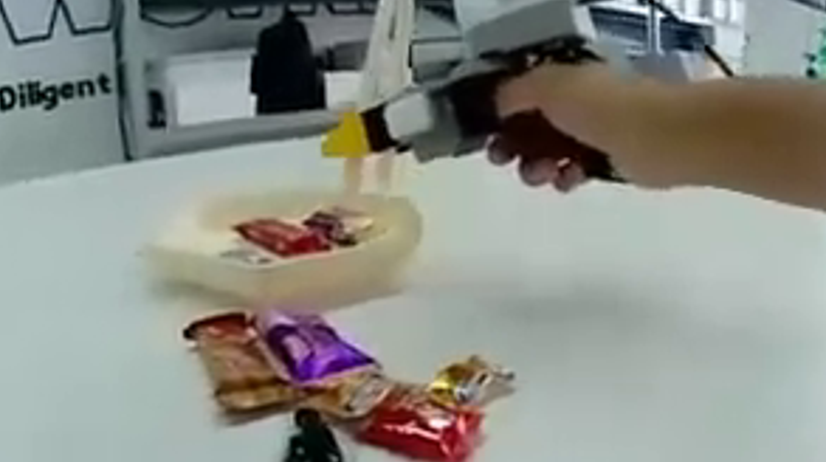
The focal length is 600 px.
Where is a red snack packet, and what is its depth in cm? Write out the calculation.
Pixel: (410, 423)
Edge pixels: (374, 410), (479, 445)
Apparent span = √((479 - 374)² + (445 - 410)²) = 111 px
Actual span ≈ 4.5 cm
Depth = focal length × actual span / apparent span = 600 × 4.5 / 111 = 24.3 cm
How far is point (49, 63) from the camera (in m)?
2.25
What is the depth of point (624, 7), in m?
3.06
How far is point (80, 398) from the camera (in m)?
0.27
